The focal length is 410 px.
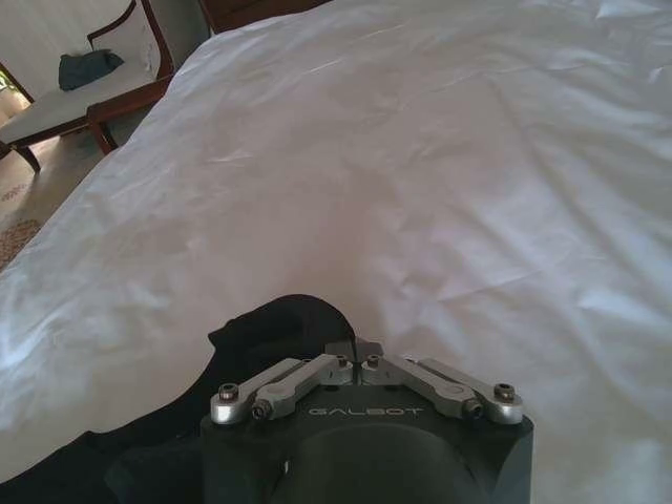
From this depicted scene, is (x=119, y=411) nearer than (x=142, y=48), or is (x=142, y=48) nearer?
(x=119, y=411)

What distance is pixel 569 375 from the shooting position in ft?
0.879

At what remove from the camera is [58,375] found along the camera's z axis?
0.427m

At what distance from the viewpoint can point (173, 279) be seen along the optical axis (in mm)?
479

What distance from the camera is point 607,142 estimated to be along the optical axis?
1.317ft

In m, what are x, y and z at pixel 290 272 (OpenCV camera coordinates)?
(-0.042, 0.019, 0.426)

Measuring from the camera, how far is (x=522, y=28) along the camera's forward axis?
0.606m

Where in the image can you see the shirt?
[279,326]

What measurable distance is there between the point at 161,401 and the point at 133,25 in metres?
3.341

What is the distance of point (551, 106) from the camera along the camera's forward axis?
0.462 metres

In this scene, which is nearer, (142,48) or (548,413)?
(548,413)

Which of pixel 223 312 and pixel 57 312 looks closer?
pixel 223 312

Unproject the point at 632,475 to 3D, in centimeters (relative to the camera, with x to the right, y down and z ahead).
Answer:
(16.1, 11.8, 21.8)

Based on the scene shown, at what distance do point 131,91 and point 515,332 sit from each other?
1.563 m

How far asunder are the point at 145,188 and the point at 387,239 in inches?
18.43

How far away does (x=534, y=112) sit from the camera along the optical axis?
46.0 cm

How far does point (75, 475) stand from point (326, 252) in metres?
0.284

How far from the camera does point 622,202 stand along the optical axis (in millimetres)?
345
